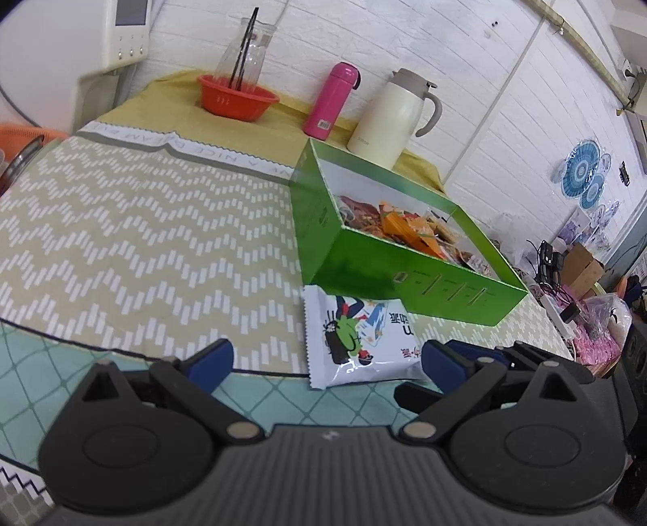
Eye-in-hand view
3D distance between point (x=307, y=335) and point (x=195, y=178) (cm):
22.8
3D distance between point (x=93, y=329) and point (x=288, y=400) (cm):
12.9
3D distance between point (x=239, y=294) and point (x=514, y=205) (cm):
120.5
